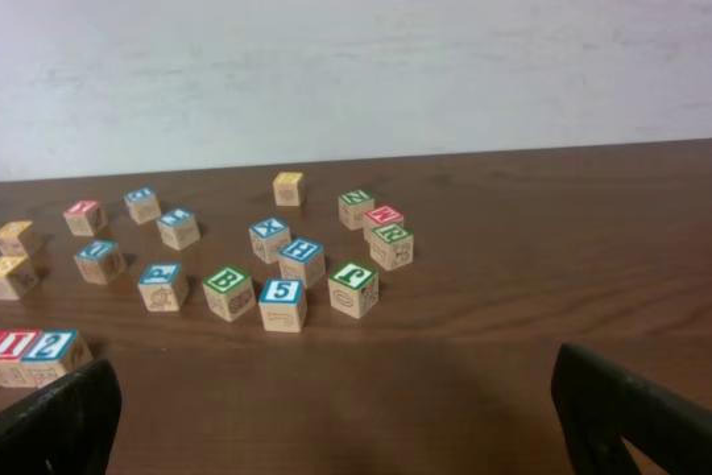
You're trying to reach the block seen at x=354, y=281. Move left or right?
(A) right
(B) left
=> A
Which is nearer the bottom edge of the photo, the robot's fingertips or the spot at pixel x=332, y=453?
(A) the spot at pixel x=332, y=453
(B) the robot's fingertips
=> A
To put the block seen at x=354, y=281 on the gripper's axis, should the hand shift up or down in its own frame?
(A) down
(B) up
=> A
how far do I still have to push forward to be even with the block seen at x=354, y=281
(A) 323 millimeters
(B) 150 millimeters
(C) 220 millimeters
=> C
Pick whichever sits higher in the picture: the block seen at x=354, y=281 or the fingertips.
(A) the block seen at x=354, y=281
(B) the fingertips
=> A
